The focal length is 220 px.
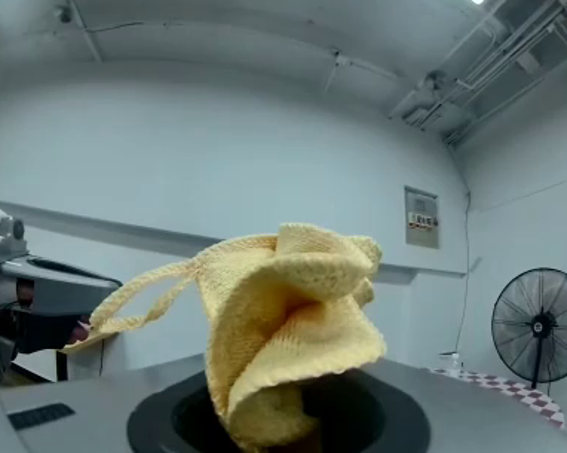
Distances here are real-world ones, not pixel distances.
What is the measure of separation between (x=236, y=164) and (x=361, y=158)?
3.465 ft

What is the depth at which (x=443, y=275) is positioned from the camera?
1.857m

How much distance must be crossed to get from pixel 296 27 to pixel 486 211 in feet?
7.909

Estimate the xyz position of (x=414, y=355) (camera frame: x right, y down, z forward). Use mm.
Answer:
(1177, 1150, 1670)

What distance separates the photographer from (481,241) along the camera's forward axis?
5.910 feet

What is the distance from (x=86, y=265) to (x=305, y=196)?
1.761 metres

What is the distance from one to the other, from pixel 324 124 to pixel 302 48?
2.150 feet

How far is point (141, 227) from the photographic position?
4.661ft

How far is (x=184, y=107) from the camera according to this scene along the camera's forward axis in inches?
62.88

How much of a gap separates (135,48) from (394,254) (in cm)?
287.5

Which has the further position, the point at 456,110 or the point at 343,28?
the point at 456,110

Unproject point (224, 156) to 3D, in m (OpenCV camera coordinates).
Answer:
(-0.433, -0.518, 1.593)

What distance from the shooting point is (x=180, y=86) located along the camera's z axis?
162.1 centimetres

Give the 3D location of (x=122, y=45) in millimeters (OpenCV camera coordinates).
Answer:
(-1412, -1607, 1402)

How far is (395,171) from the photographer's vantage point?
1.910 m

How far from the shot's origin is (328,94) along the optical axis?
1.923 metres

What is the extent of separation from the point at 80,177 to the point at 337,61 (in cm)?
214.2

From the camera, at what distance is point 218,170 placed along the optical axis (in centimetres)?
156.6

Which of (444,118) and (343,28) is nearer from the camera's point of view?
(343,28)

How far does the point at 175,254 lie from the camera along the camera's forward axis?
154.9cm
